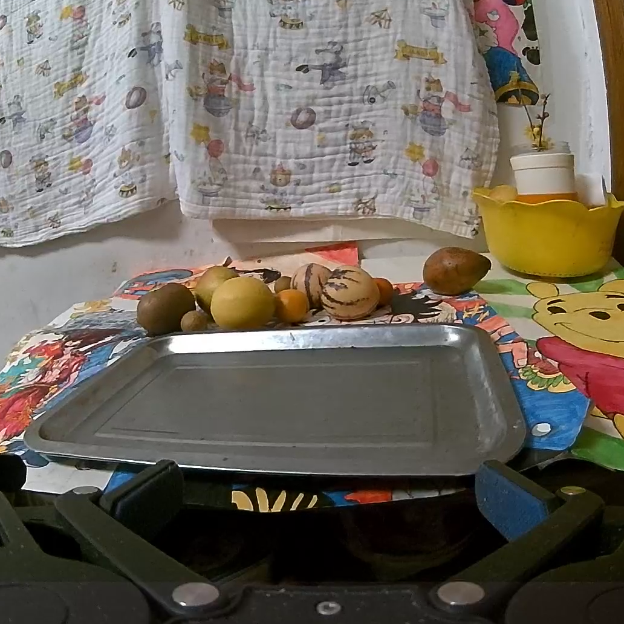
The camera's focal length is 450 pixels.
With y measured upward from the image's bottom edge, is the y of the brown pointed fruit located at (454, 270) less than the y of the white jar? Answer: yes
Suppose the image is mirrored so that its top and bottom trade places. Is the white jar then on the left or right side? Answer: right
